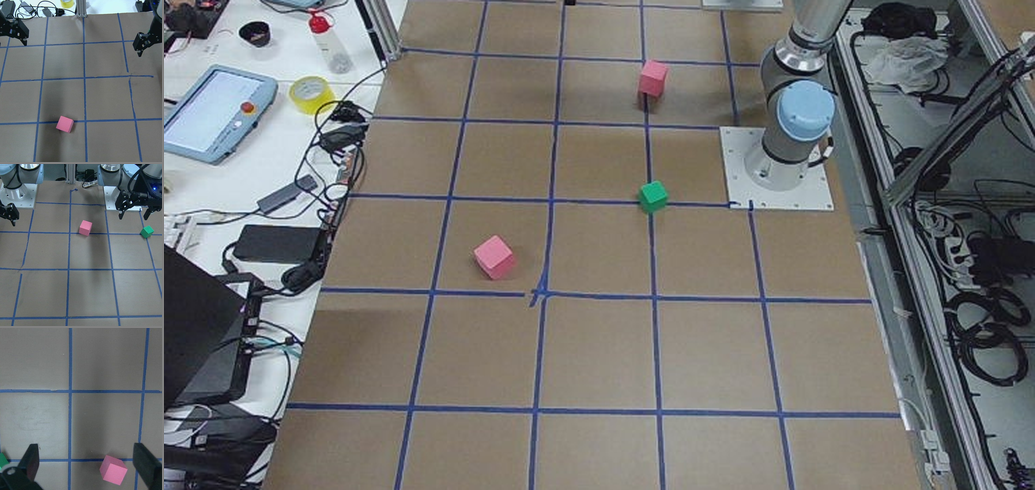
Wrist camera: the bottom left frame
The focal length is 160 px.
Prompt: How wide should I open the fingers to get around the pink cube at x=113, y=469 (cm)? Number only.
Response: 8.4

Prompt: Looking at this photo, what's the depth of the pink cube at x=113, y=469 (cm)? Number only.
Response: 48.7

